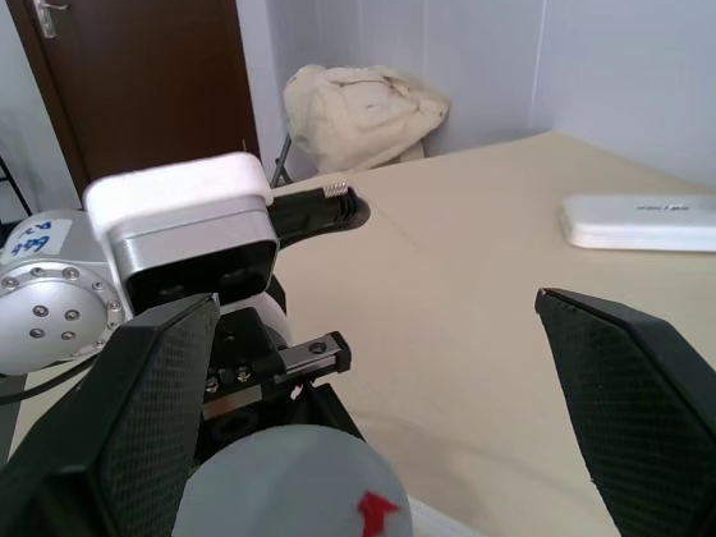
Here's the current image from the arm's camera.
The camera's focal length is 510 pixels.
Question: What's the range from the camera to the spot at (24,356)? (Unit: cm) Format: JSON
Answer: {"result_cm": 22.3}

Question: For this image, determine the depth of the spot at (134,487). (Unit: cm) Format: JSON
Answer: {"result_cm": 6.1}

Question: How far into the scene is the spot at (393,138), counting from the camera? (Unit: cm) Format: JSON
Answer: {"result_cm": 112.6}

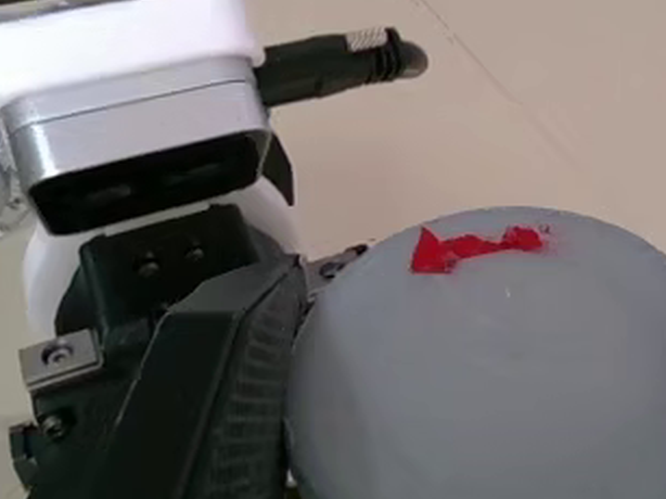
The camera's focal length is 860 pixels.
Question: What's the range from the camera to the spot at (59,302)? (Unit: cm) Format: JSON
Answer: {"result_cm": 22.4}

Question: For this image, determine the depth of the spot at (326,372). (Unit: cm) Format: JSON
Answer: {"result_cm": 9.0}

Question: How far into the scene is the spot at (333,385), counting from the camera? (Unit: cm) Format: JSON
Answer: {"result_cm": 8.9}

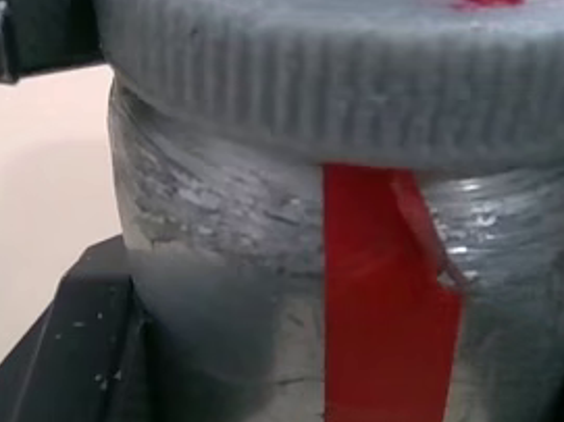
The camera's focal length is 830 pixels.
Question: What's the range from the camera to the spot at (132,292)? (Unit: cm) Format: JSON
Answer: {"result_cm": 7.5}

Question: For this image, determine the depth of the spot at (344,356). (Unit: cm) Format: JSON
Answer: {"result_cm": 6.2}

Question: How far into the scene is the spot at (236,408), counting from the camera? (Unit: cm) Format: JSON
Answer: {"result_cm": 6.8}

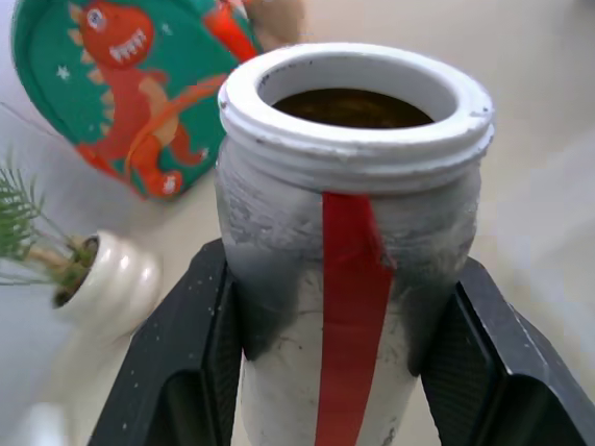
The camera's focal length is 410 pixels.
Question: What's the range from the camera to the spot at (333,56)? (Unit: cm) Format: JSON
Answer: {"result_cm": 6.9}

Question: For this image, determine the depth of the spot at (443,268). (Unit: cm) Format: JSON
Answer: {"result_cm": 6.3}

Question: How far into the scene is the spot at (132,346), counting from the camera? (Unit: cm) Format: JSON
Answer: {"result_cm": 6.2}

